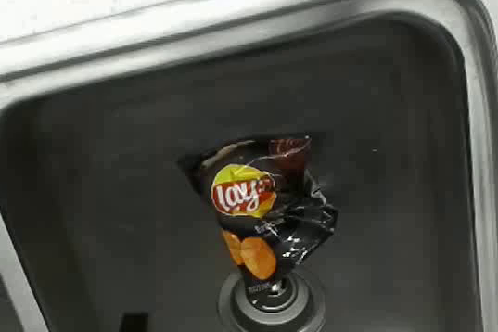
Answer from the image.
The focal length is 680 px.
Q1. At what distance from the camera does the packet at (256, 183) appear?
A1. Measured from the camera, the packet at (256, 183) is 23.9 in away.

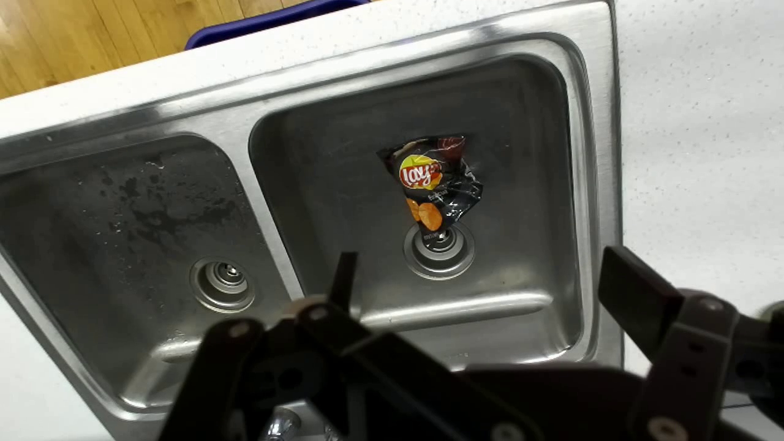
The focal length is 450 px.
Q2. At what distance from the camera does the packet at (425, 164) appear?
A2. Measured from the camera, the packet at (425, 164) is 23.8 in away.

